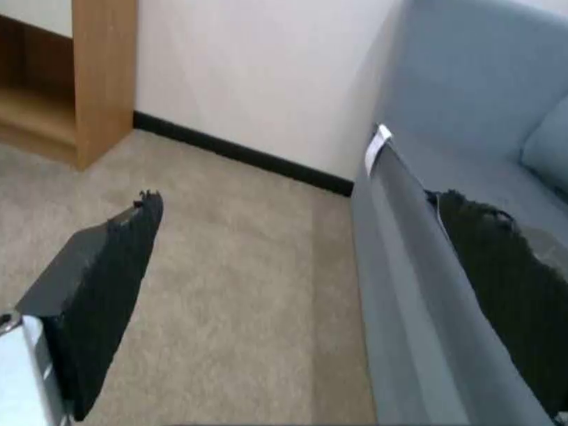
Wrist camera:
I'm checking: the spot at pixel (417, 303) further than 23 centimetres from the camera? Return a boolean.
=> true
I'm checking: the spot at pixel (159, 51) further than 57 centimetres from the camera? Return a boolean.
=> true
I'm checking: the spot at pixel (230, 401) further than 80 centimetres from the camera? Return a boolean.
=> false
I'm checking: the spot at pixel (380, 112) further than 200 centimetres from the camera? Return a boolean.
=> false
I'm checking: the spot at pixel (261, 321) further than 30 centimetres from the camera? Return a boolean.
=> true
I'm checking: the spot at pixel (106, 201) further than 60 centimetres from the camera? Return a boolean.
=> true
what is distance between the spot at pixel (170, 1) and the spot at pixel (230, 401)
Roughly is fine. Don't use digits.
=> ninety-four centimetres
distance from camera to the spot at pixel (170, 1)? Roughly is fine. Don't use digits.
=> one hundred seven centimetres
